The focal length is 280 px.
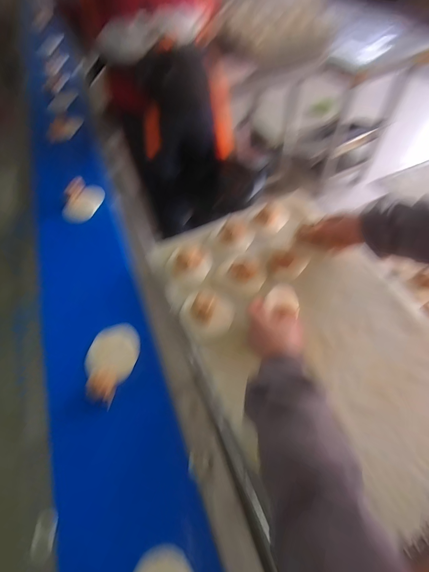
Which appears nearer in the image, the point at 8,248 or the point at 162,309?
the point at 162,309

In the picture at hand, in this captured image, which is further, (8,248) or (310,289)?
(8,248)

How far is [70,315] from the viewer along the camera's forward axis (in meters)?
0.650

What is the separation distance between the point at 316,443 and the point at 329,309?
292mm

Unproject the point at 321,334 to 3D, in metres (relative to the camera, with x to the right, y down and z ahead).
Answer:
(0.192, 0.088, 0.498)

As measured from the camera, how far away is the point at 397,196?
76.9cm

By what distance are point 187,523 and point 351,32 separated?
1.902 meters

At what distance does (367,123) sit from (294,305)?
2283 millimetres

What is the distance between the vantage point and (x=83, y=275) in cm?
69.3

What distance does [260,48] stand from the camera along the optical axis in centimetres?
117.9

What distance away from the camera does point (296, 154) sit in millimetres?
1641

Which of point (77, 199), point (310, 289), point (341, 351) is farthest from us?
point (77, 199)

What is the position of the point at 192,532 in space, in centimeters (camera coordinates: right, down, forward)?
(-3.0, 33.7, 37.7)

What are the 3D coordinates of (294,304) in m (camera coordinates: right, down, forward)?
(0.137, 0.032, 0.471)

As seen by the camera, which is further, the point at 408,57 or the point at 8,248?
the point at 408,57

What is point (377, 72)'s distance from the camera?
1.200 m

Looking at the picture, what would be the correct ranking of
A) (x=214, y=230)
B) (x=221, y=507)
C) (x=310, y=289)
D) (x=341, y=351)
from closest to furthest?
(x=221, y=507)
(x=341, y=351)
(x=310, y=289)
(x=214, y=230)

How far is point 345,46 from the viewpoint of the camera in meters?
1.325

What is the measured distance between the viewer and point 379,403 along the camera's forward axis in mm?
431

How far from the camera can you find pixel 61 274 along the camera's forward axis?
65.9cm

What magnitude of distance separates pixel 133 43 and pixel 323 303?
2.696 feet

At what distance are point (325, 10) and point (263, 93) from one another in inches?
28.32

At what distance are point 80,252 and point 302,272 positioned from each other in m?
0.544
